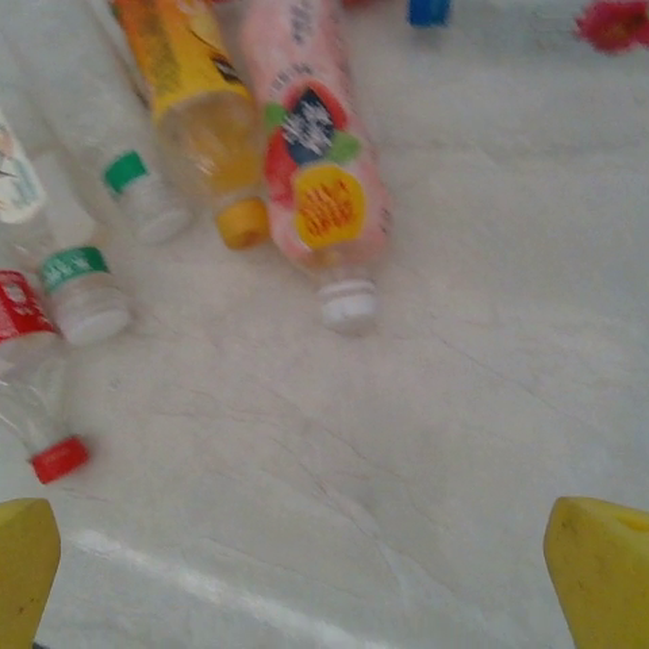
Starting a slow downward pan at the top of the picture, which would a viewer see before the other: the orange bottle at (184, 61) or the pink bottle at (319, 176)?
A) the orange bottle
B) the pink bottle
A
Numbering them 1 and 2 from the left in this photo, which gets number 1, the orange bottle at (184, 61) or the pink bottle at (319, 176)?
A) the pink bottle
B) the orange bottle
B
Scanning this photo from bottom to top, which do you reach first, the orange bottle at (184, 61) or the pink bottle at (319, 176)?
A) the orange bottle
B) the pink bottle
B
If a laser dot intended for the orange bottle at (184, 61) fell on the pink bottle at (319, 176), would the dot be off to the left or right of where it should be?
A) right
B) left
A
